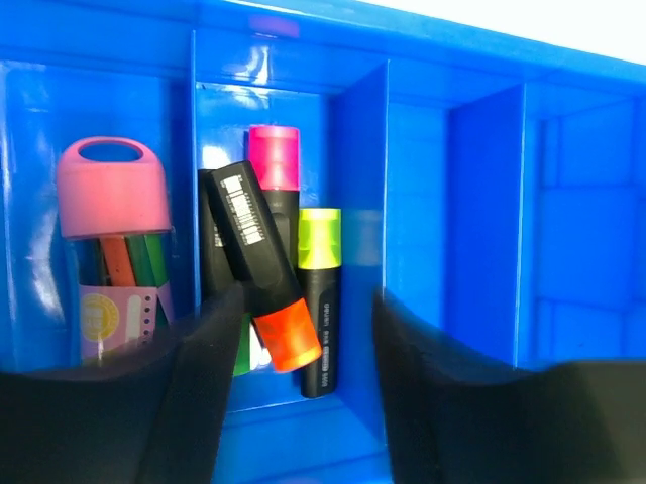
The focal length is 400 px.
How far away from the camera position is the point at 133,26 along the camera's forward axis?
142 millimetres

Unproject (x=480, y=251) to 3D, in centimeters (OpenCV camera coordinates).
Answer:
(9.5, 0.2, 23.8)

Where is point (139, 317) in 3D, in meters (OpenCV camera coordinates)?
(-0.074, 0.028, 0.159)

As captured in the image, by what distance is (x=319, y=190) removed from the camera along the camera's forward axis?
22.8cm

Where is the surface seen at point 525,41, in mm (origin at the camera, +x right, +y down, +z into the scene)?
(89, -91, 173)

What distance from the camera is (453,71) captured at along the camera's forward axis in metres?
0.188

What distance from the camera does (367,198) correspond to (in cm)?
19.1

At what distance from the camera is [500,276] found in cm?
22.5

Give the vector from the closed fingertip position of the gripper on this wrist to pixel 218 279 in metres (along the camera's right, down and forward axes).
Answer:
(-0.045, -0.001, 0.044)

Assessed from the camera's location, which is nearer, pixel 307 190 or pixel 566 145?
pixel 307 190

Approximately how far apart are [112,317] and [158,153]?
85 millimetres

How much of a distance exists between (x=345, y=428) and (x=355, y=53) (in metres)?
0.196

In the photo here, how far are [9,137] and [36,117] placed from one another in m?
0.014

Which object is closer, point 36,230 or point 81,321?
point 81,321

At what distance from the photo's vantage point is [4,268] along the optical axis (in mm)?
173

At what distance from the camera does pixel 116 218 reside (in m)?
0.155

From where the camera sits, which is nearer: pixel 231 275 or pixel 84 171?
pixel 84 171

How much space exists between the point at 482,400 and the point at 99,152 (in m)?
0.187

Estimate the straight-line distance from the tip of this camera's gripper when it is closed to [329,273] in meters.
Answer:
0.064

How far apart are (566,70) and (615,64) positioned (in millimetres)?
31

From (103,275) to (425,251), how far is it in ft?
0.603

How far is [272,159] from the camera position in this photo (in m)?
0.200

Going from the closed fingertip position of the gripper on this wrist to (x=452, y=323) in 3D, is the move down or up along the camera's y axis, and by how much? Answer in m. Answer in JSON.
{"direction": "down", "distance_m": 0.033}

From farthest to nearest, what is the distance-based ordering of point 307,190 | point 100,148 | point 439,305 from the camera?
point 439,305
point 307,190
point 100,148

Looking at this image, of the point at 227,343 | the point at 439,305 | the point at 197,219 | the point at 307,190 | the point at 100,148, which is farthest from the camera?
the point at 439,305

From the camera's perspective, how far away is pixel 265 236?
0.190m

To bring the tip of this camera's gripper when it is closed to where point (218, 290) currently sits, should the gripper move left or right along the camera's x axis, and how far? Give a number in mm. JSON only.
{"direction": "left", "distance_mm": 45}
